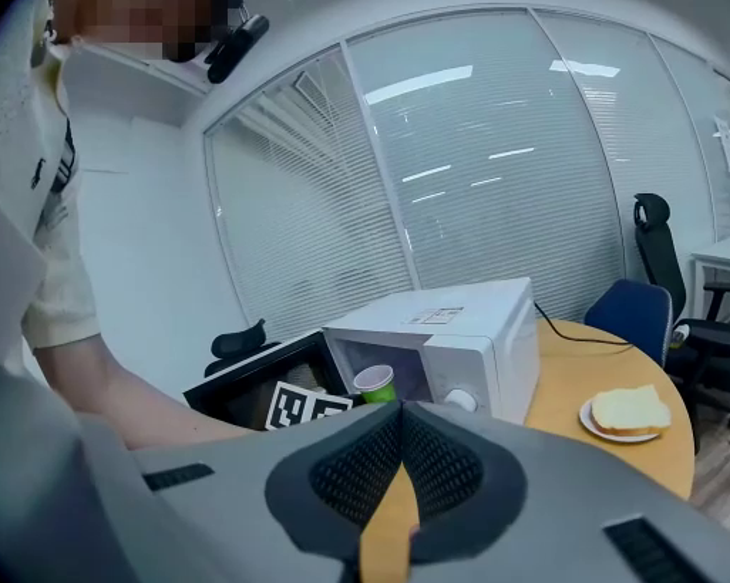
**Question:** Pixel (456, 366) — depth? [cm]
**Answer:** 23.2 cm or so.

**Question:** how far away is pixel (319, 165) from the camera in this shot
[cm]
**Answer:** Pixel (319, 165) sits about 100.2 cm away.

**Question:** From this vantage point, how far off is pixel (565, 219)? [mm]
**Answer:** 689 mm or so.

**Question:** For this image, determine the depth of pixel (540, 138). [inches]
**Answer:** I'd estimate 25.6 in.

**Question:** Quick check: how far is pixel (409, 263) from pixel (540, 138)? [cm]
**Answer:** Best guess: 86.8 cm.

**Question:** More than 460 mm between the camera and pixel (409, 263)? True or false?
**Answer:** True

